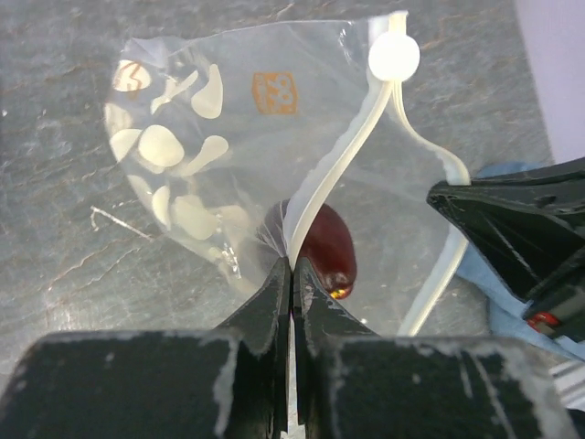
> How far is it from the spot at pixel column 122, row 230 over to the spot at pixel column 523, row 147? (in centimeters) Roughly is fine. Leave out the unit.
65
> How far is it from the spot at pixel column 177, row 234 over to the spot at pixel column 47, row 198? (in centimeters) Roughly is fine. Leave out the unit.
13
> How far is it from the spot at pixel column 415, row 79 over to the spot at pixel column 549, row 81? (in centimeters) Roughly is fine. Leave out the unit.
33
